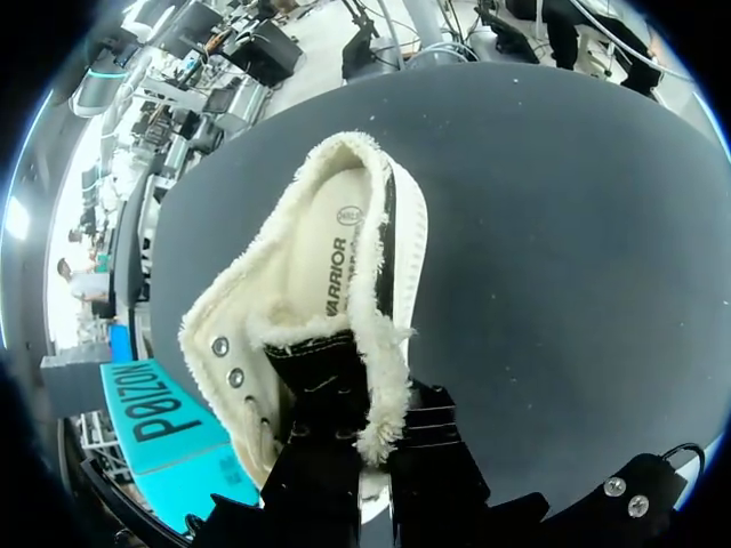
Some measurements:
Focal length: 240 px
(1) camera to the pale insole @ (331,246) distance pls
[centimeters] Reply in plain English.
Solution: The estimated depth of the pale insole @ (331,246) from the camera is 12.5 cm.
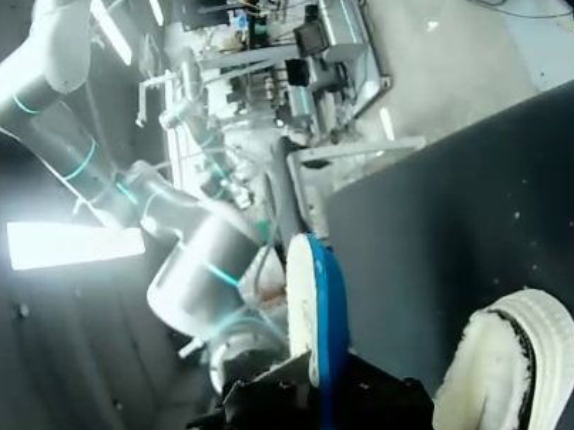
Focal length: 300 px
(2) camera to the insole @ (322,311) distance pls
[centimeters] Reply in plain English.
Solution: The estimated depth of the insole @ (322,311) from the camera is 9.4 cm.
